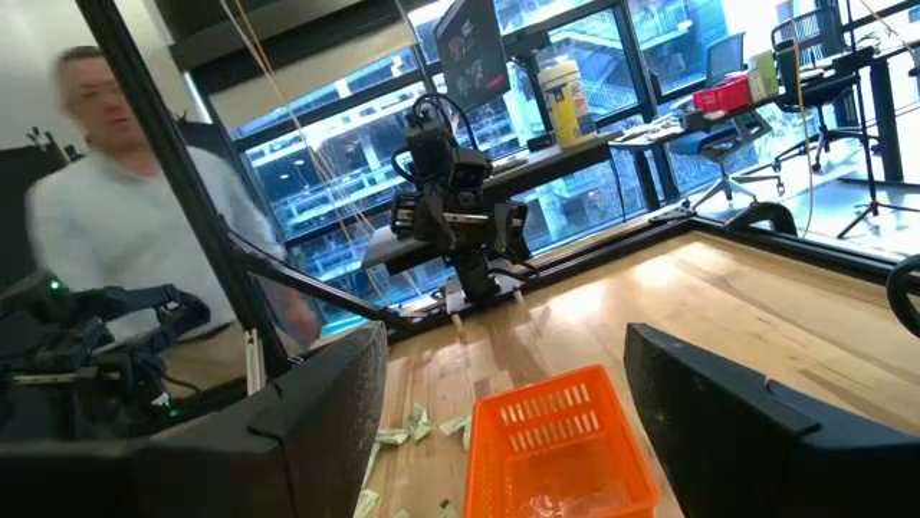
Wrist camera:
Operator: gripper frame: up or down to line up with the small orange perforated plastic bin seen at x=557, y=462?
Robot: down
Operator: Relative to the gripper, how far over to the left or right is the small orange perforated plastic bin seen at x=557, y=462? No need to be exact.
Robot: 6 cm to the right
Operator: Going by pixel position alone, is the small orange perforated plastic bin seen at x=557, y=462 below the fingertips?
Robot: yes
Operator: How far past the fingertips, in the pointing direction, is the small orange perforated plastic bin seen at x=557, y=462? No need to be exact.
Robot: approximately 19 cm
